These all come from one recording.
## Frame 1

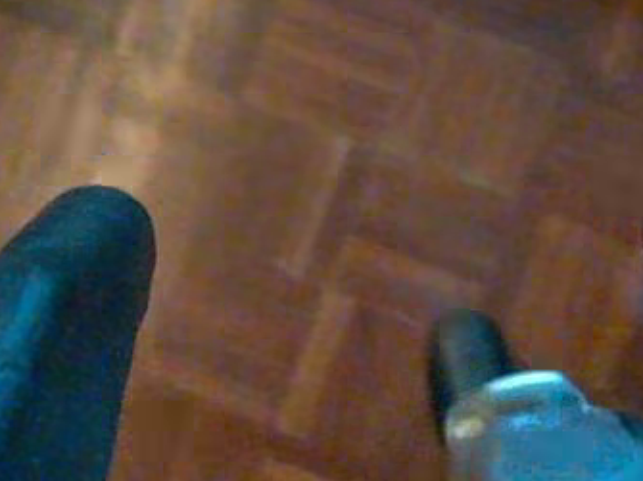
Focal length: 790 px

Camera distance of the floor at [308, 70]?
66.6 centimetres
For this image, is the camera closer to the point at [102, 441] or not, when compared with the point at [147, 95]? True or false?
True
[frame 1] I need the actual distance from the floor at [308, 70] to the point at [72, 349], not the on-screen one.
61.5 centimetres
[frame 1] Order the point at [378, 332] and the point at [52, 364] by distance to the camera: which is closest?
The point at [52, 364]
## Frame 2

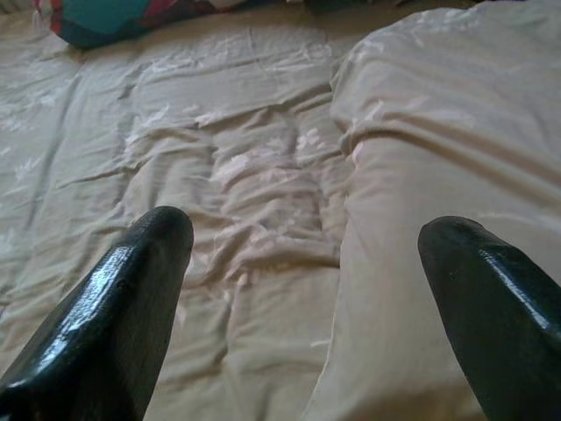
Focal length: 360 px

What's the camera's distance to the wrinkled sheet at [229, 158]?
58.4 centimetres
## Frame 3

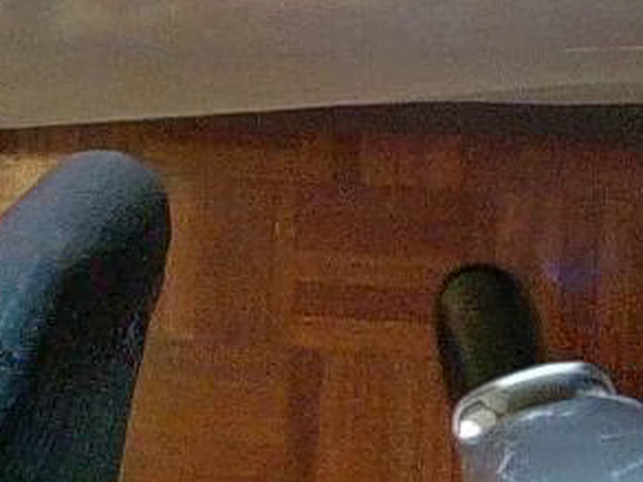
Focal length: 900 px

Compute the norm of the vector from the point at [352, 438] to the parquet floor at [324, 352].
6.9 centimetres
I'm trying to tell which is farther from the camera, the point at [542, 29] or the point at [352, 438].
The point at [352, 438]
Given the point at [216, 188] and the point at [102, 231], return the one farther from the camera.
The point at [216, 188]
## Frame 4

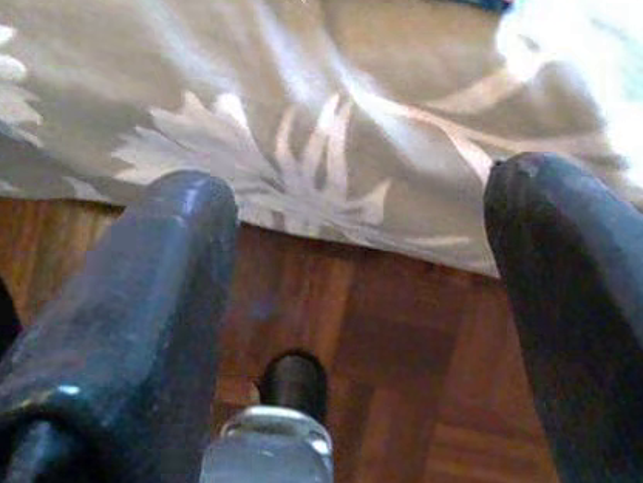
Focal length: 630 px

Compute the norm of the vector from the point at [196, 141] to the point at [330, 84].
7.6 centimetres
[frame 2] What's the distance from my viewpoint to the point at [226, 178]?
55.2 centimetres
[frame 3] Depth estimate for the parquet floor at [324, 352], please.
69.6 centimetres
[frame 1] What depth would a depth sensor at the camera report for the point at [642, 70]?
64.2 centimetres
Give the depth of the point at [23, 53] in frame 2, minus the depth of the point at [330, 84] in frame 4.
69.8 centimetres
